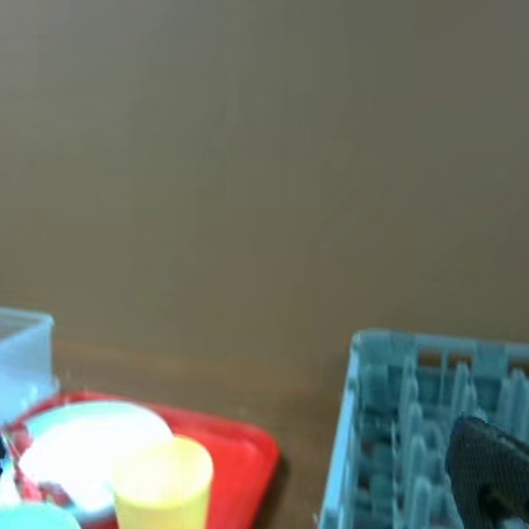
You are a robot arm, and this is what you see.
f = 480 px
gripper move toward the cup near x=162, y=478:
45 mm left, 218 mm down, 181 mm forward
